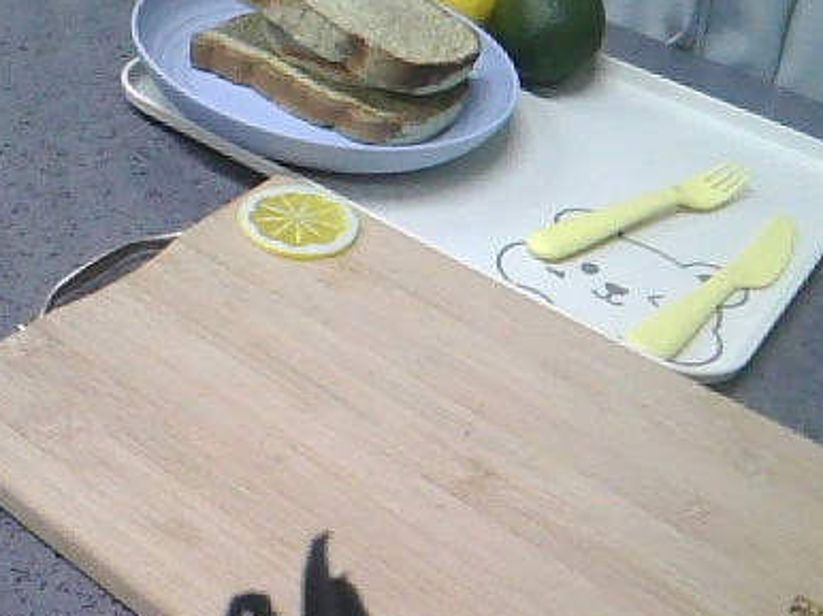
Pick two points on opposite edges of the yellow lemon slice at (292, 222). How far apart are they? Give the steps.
True span ≈ 5.8 cm
Opposite edges: (239, 222), (359, 222)
Span in pixels = 359 − 239 = 120 px
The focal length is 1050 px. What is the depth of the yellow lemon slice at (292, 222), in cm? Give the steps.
Depth = focal length × true span / span in pixels = 1050 × 5.8 / 120 = 50.8 cm
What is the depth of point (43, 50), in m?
0.639
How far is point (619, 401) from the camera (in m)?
0.439
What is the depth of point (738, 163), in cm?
62.2
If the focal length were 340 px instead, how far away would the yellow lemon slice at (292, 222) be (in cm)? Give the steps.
Depth = focal length × true span / span in pixels = 340 × 5.8 / 120 = 16.4 cm
